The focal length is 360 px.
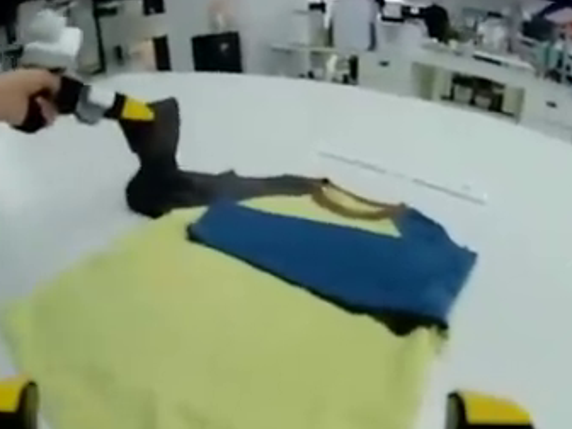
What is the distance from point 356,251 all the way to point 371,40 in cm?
234.2

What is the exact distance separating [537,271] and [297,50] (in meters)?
2.624

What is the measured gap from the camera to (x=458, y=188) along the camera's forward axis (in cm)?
50.9

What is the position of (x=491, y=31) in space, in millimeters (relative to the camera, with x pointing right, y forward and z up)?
(3137, 4192, 2684)

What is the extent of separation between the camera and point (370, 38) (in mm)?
2258

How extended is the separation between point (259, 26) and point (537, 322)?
9.665ft

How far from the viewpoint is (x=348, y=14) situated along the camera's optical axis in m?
2.248

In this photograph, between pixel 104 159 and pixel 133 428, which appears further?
pixel 104 159

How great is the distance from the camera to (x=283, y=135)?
684 millimetres

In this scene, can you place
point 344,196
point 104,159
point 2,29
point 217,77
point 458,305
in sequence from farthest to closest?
point 2,29, point 217,77, point 104,159, point 344,196, point 458,305

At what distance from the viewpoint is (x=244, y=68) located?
2717mm

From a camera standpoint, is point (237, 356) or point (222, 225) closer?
point (237, 356)

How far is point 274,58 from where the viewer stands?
284.7 cm

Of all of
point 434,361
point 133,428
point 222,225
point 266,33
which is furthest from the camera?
point 266,33

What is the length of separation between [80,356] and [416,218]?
395mm

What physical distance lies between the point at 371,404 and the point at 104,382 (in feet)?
0.663

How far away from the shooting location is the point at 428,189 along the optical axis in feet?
1.657

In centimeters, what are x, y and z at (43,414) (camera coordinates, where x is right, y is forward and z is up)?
(-18.2, 19.8, -15.7)

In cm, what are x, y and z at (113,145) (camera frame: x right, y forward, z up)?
(-36.1, 68.5, 15.0)

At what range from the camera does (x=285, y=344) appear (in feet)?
0.888

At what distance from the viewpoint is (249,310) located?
0.992 feet

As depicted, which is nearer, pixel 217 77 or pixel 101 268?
pixel 101 268

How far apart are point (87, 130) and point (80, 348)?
2.413 feet
